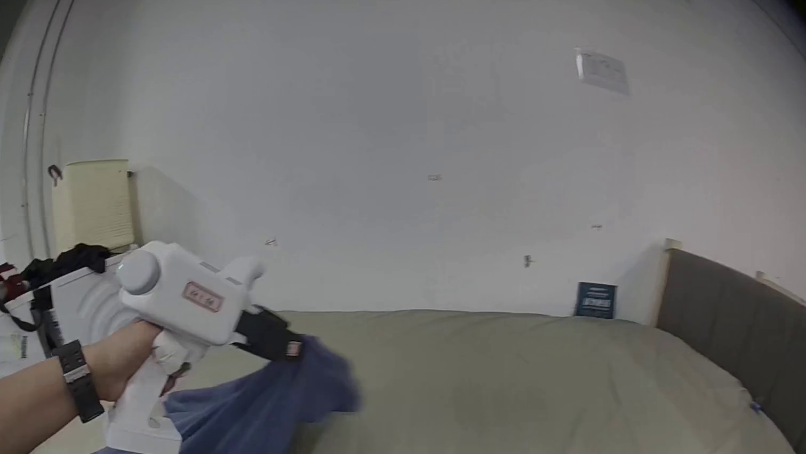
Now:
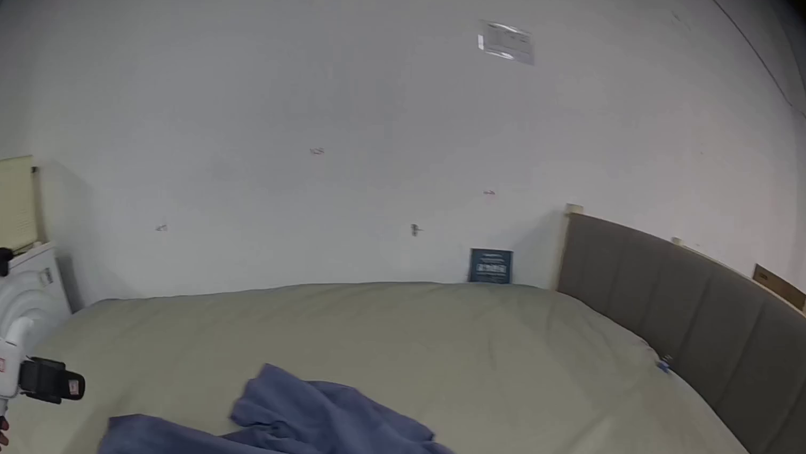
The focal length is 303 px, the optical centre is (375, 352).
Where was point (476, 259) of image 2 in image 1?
[582, 293]
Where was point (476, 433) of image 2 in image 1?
out of view
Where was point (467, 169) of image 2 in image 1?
[576, 202]
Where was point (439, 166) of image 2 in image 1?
[550, 199]
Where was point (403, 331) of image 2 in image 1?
[531, 364]
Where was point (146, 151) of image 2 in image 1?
[256, 166]
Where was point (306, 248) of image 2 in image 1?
[421, 273]
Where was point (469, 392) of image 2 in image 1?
[601, 428]
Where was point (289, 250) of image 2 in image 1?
[404, 274]
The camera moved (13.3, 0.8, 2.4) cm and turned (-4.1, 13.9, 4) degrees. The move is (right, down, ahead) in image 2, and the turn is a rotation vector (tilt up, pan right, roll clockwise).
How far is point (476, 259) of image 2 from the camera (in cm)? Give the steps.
Same point in image 1: (582, 293)
Lens distortion: too large to triangulate
Estimated depth ≈ 107.8 cm
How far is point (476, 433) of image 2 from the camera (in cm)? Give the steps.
Same point in image 1: out of view, so can't triangulate
Estimated depth ≈ 41.9 cm
